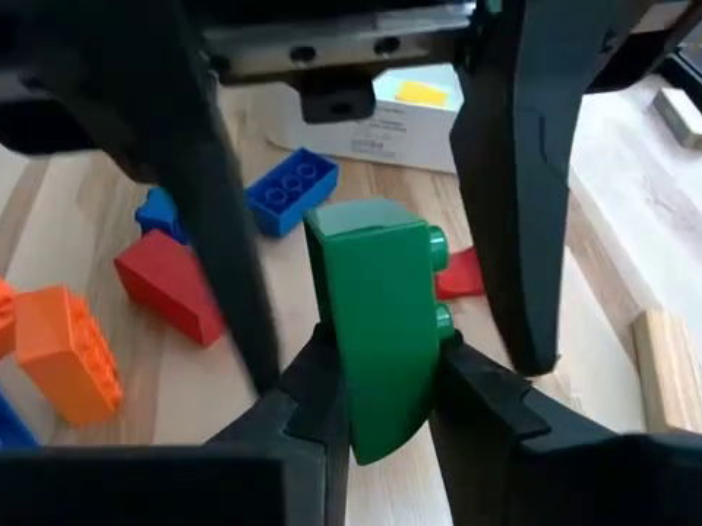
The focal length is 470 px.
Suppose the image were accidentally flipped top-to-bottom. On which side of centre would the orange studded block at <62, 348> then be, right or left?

Left

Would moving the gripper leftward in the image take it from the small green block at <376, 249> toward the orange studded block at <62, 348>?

Yes

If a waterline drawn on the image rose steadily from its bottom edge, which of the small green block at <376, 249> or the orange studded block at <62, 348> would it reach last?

The small green block

